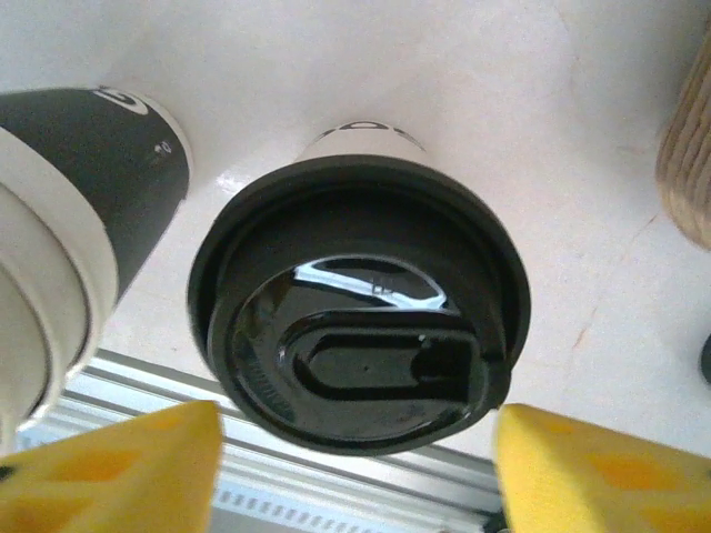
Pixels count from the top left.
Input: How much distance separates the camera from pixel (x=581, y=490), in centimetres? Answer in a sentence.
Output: The camera sees pixel (x=581, y=490) at a depth of 6.0 centimetres.
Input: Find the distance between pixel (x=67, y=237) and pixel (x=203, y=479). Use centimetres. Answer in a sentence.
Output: Measured point to point, pixel (x=67, y=237) and pixel (x=203, y=479) are 6.9 centimetres apart.
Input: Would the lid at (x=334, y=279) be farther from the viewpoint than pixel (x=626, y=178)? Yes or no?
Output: No.
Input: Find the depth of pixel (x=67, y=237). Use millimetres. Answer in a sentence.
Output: Pixel (x=67, y=237) sits 108 millimetres from the camera.
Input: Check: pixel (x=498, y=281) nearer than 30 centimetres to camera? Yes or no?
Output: Yes.
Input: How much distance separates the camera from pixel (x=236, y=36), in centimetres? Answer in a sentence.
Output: The depth of pixel (x=236, y=36) is 17.9 centimetres.
